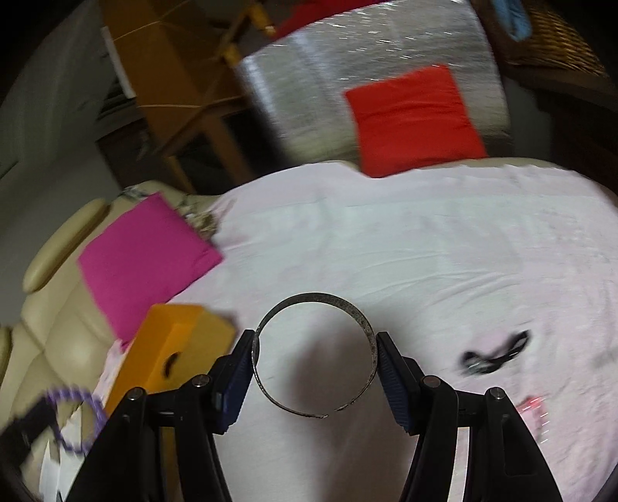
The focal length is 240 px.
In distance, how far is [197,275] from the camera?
0.555m

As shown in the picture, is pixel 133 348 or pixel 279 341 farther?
pixel 133 348

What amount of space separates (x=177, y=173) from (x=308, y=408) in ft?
3.870

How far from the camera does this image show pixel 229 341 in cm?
30.0

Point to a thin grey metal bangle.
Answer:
(314, 355)

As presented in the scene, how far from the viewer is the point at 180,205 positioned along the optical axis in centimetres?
76.2

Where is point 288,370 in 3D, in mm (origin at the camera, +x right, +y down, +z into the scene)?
(-27, 109, 246)

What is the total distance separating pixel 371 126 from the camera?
0.657m

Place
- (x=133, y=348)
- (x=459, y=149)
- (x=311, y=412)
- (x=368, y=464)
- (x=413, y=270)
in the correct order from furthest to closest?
(x=459, y=149), (x=133, y=348), (x=413, y=270), (x=311, y=412), (x=368, y=464)

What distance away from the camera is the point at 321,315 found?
0.937 feet

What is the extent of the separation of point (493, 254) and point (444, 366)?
159 millimetres

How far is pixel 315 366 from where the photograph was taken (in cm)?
23.6

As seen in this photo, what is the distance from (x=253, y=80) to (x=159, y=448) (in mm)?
1152

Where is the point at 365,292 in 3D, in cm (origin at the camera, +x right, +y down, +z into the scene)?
(6.3, 2.4, 28.1)

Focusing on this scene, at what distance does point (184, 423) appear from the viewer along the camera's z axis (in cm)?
5.1

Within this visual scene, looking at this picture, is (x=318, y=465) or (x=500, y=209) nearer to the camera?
(x=318, y=465)

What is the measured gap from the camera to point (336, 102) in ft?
2.481

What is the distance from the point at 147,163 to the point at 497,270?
16.128ft
